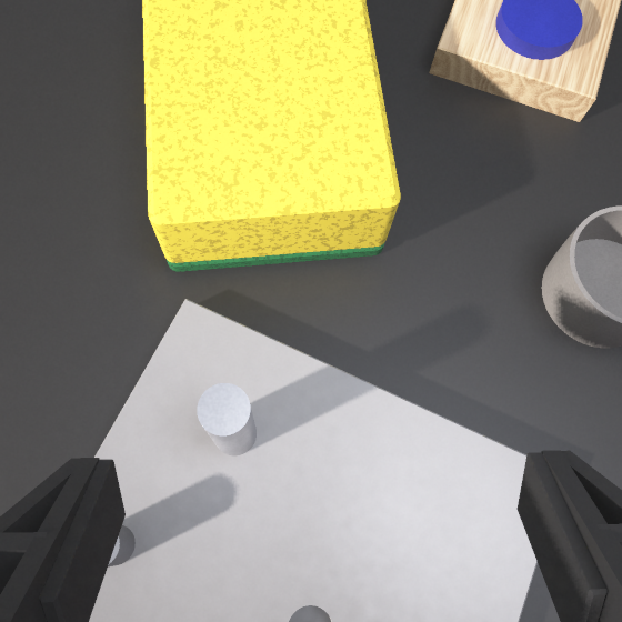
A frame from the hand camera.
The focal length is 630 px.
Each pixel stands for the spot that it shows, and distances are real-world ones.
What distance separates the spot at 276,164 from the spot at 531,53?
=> approximately 0.111 m
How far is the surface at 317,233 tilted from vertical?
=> approximately 0°
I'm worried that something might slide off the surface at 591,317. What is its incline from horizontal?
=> approximately 89°
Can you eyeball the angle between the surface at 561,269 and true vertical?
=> approximately 2°
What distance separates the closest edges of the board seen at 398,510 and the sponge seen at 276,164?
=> approximately 0.012 m
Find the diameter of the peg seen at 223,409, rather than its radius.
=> approximately 0.012 m
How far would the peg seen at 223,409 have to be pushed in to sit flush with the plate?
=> approximately 0.038 m
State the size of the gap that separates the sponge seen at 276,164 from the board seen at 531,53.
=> approximately 0.028 m
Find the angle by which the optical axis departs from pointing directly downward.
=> approximately 20°
